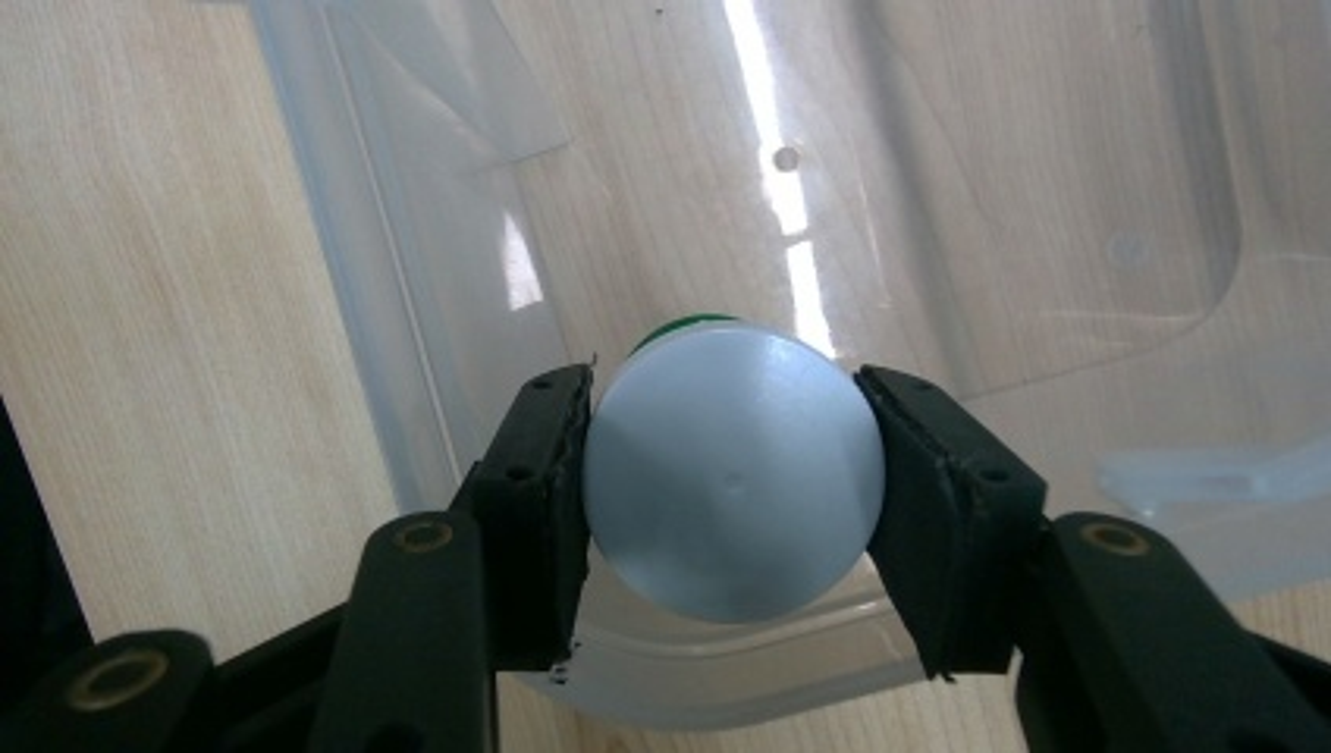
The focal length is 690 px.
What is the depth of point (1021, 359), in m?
0.179
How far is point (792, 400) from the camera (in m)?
0.083
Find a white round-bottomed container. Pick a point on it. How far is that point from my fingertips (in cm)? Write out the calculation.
Where the fingertips would meet: at (718, 415), depth ≈ 11.2 cm
White round-bottomed container: at (729, 469), depth ≈ 8.3 cm
Forward = object depth − fingertip depth = 8.3 − 11.2 = -2.9 cm
Right of the fingertips ≈ -0.1 cm
Down from the fingertips ≈ 0.5 cm
Straight-line distance = √(forward² + right² + down²) = √((-2.9)² + (-0.1)² + 0.5²) = 2.9 cm
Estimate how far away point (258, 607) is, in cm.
18.8
